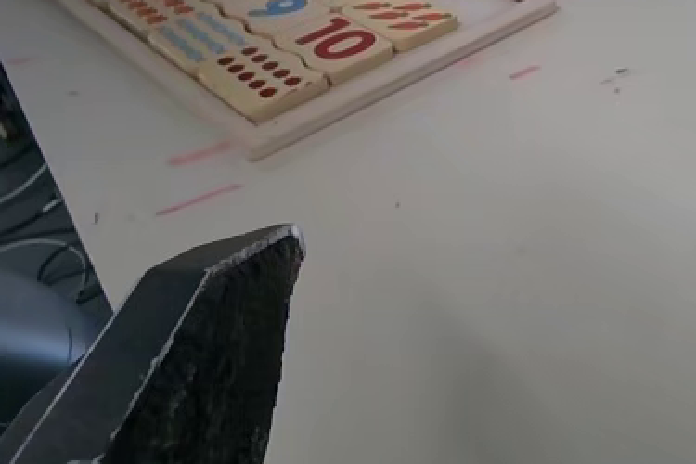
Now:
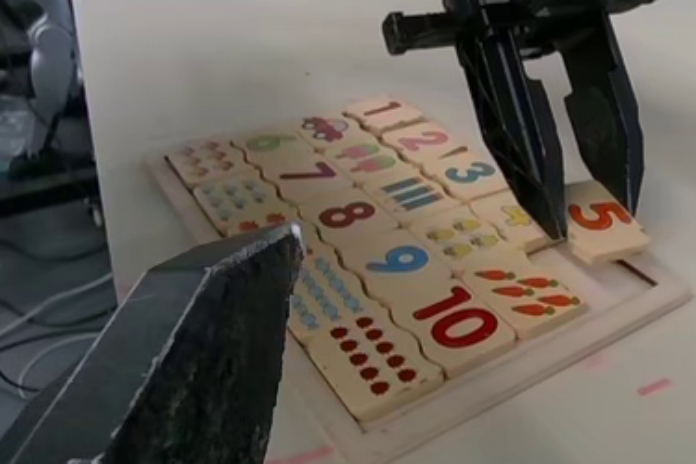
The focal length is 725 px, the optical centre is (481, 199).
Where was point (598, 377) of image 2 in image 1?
[471, 69]
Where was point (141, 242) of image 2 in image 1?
[23, 26]
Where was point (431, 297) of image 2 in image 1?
[312, 28]
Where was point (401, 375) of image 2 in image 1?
[287, 82]
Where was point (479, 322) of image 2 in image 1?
[358, 39]
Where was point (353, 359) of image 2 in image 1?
[241, 77]
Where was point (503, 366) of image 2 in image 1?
[383, 69]
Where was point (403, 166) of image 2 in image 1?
out of view
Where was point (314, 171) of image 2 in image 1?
out of view
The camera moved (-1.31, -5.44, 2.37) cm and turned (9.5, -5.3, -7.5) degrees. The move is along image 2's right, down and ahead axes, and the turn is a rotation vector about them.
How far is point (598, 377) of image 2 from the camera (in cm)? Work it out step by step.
Match in image 1: (471, 69)
Lens distortion: small
Without the rotation = (471, 69) rotated by (-9.5, 5.3, 7.5) degrees = (547, 194)
Shift in y = 194 - 377 = -183 px
Pixels from centre = 194 - 199 = -5 px
Depth = (focal length * move down - pixels from centre * move ahead) / shift = (725 * (-5.44) - (-5) * 2.37) / (-183) = (-3944 - (-11.85)) / (-183) = -3932.15 / (-183) = 21.5 cm
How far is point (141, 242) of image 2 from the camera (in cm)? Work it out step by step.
Match in image 1: (23, 26)
Lens distortion: too large to triangulate
Estimated depth ~ 26.5 cm
